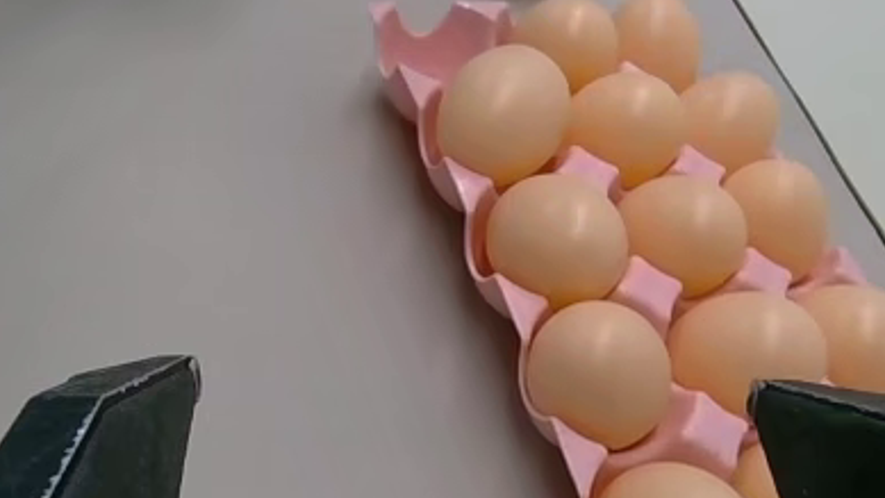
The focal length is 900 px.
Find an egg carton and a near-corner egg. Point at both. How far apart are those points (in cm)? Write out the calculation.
Egg carton: pixel (706, 437), depth ≈ 24.1 cm
Near-corner egg: pixel (553, 228), depth ≈ 25.4 cm
Difference in the image plane ≈ 7.0 cm
Depth difference = 25.4 − 24.1 = 1.3 cm
Distance = √(difference in the image plane² + depth difference²) = √(7.0² + 1.3²) = 7.1 cm
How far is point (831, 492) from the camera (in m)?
0.088
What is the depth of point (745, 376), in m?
0.245
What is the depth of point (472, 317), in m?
0.285
